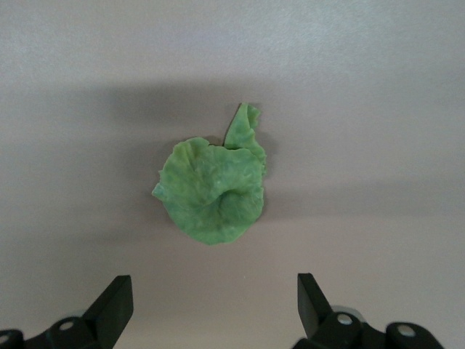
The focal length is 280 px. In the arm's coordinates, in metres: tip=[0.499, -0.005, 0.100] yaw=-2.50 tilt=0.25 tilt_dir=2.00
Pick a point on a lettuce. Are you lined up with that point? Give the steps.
Lettuce: pixel (215, 183)
Going straight down, the gripper lands at: (226, 202)
Gap right in the picture ≈ -0.008 m
Gap up in the picture ≈ 0.025 m
Picture right, in the arm's axes = (cos(yaw), sin(yaw)) = (cos(-2.50), sin(-2.50)) = (-0.801, -0.598)
Picture up, in the arm's axes = (-sin(yaw), cos(yaw)) = (0.598, -0.801)
Move = gap right × picture right + gap up × picture up = -0.008 × (-0.801, -0.598) + 0.025 × (0.598, -0.801) = (0.021, -0.015) m
Target = tip + move = (0.499, -0.005) + (0.021, -0.015) = (0.520, -0.020) m
Length of the move = √(0.021² + (-0.015)²) = 0.026 m
Lined up (within 0.02 m)? 0.026 ≥ 0.02, so no
